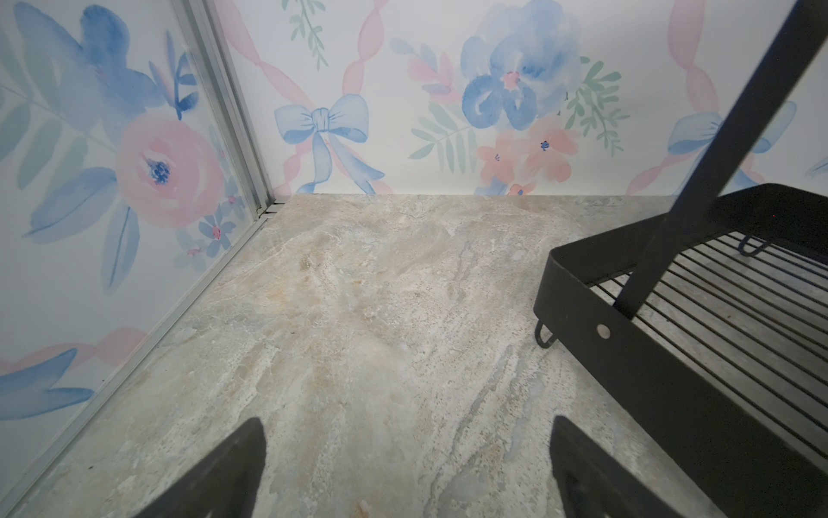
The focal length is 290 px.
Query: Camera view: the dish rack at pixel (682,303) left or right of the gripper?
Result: Right
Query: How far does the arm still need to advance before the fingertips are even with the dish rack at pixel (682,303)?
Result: 153 millimeters
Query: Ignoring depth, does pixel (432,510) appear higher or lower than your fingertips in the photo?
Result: Lower
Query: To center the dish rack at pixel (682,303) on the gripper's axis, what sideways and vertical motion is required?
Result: 249 millimeters to the right, 56 millimeters down
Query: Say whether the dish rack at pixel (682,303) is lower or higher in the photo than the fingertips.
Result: Higher
